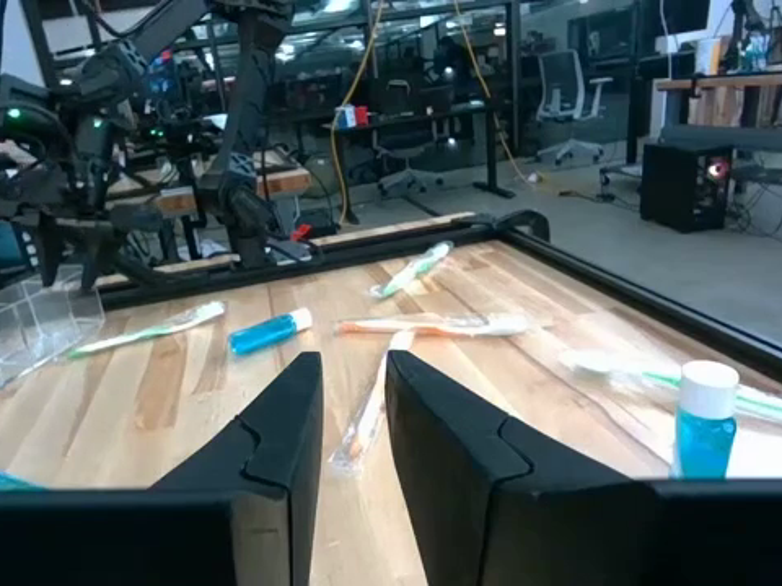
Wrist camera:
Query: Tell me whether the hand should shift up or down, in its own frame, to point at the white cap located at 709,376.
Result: Down.
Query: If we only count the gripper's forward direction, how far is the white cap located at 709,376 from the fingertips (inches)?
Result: 4.9 inches.
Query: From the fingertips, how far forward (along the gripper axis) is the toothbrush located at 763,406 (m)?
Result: 0.205 metres.
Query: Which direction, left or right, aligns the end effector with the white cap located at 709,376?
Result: Right.
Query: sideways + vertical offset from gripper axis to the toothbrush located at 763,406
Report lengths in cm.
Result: Right 28.7 centimetres and down 13.8 centimetres.
